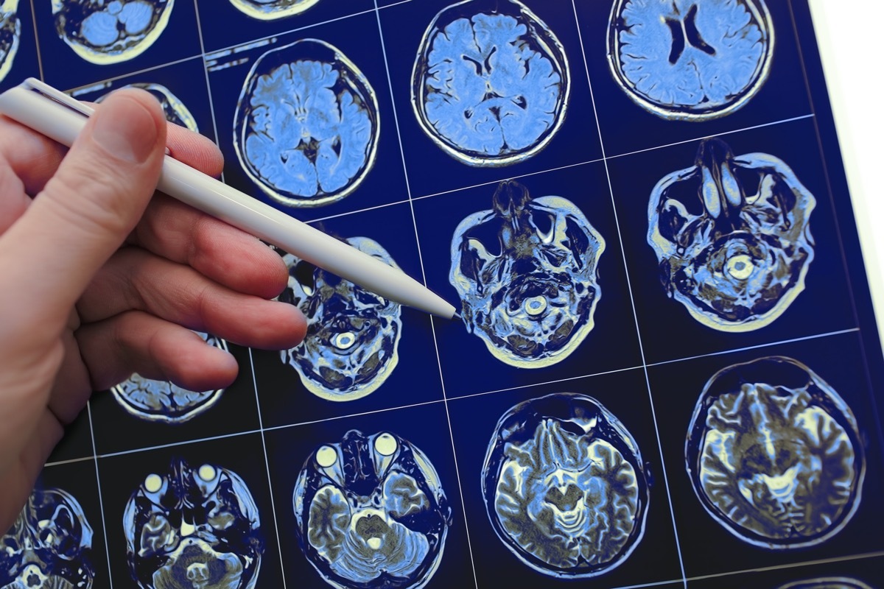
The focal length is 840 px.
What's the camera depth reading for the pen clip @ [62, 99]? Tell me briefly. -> It's about 21.1 centimetres away.
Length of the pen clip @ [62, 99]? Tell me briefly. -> Best guess, 4.1 centimetres.
